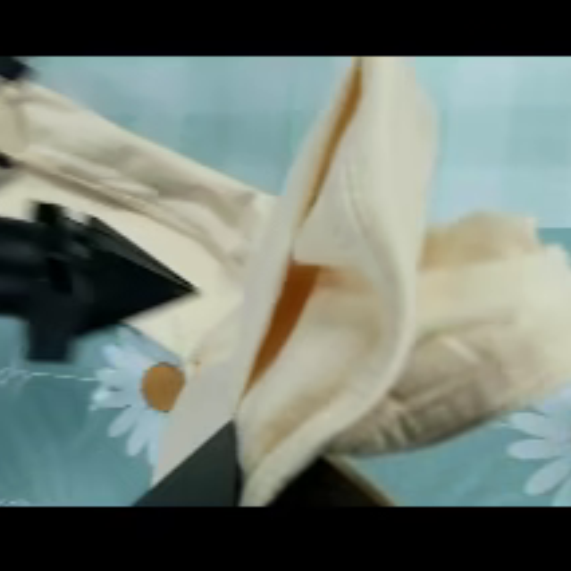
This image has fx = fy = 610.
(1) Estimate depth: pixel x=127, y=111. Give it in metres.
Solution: 0.486 m
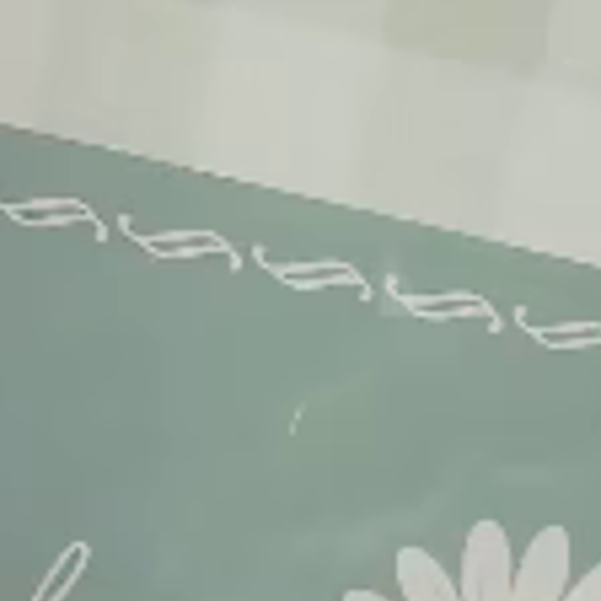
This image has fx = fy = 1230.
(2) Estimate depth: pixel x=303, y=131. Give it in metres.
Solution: 0.323 m
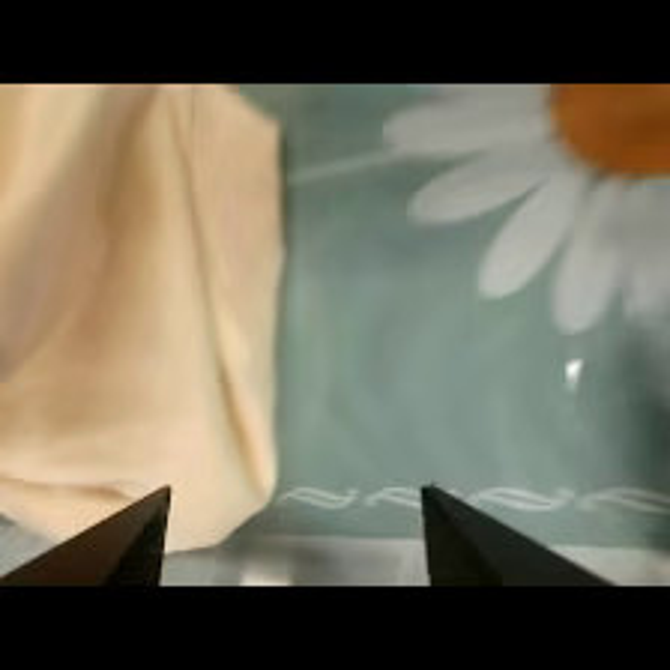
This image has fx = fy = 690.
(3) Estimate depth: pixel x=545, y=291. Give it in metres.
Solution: 0.183 m
